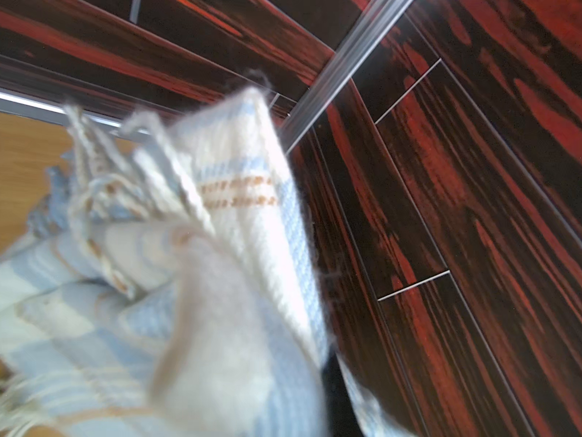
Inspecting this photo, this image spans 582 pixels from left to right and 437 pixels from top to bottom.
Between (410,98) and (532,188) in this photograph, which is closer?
(532,188)

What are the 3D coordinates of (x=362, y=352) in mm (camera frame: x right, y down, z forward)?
(111, 191, 369)

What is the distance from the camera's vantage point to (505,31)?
0.860ft

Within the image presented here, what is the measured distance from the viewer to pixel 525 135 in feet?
0.79

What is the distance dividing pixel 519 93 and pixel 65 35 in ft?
1.75

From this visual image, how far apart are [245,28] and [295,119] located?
7.08 inches

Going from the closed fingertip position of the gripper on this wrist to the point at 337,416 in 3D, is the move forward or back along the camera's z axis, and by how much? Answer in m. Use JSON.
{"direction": "back", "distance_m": 0.033}

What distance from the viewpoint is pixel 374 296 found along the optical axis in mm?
357

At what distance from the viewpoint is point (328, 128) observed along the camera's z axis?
1.500ft

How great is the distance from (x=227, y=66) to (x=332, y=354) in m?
0.42

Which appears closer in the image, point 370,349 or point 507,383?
point 507,383

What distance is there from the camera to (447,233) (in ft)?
0.95

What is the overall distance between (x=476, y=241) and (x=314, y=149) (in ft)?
1.01

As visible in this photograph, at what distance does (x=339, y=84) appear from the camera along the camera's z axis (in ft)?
1.43

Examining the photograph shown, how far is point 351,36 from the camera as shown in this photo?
15.50 inches

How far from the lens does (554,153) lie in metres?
0.22

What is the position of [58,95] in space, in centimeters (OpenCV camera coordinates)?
(-33.6, -16.6, 37.4)

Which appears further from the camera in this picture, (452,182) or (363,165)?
(363,165)

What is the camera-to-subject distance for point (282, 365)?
3.44 inches

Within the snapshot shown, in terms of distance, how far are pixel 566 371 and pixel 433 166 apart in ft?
0.75

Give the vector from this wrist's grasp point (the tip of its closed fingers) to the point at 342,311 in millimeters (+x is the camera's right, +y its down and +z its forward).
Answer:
(80, 94, 307)

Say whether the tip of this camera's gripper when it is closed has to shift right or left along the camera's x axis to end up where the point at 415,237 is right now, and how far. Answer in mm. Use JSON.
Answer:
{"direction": "right", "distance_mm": 160}

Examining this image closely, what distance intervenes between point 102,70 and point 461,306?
1.812 feet

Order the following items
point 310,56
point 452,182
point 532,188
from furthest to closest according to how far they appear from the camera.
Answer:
point 310,56, point 452,182, point 532,188

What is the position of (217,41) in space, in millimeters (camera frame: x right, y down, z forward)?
(-105, -237, 358)

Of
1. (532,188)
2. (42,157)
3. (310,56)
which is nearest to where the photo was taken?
(532,188)

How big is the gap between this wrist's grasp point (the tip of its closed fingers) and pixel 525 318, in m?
0.27
